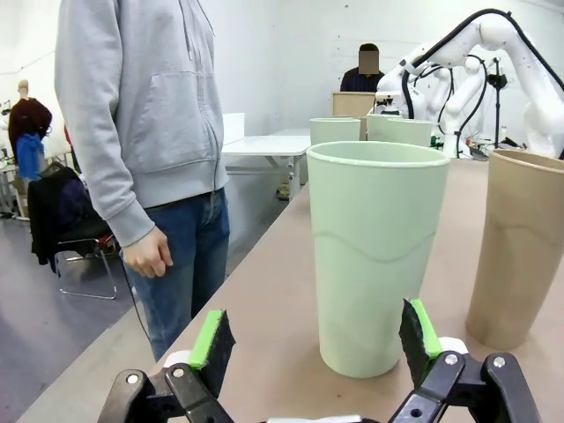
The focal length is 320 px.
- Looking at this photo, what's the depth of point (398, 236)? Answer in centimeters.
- 16.8 cm
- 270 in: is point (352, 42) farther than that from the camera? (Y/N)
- N
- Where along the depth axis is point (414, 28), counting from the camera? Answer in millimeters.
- 3112 mm
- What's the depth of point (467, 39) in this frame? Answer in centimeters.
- 74.5 cm
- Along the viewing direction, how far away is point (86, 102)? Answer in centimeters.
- 45.2 cm
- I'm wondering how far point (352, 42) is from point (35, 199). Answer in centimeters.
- 355.7 cm
